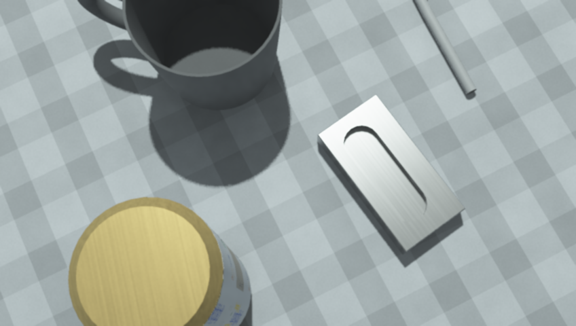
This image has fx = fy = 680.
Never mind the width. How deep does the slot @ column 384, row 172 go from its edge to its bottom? Approximately 0.5 cm
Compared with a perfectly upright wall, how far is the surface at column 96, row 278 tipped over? Approximately 90 deg
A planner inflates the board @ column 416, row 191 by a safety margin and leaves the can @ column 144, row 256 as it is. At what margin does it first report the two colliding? Approximately 7.1 cm
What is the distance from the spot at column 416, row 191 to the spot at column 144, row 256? Approximately 17.6 cm
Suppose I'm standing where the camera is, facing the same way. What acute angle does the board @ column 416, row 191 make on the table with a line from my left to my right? Approximately 55 deg
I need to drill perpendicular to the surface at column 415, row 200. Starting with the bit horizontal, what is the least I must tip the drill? Approximately 90 deg
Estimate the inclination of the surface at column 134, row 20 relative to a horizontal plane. Approximately 86 deg
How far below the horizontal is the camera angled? Approximately 76 deg
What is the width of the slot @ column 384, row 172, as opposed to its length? Approximately 2.0 cm
